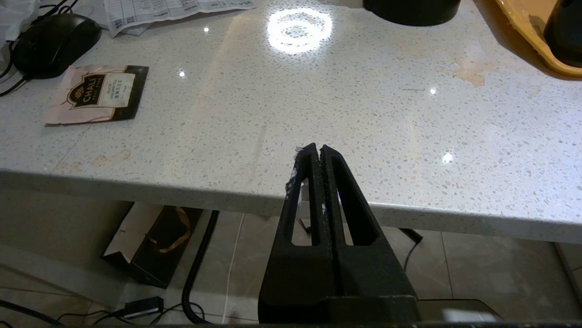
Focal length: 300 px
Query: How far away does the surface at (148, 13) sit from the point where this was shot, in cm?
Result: Roughly 42.8 cm.
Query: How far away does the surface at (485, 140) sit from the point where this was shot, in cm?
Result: Roughly 28.5 cm.
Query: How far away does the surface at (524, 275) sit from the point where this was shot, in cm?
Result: Roughly 104.6 cm.
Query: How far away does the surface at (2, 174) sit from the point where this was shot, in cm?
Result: Roughly 28.4 cm.
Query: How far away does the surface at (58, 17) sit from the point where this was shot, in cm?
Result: Roughly 38.4 cm.
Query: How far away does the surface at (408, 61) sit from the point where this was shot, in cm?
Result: Roughly 36.2 cm.
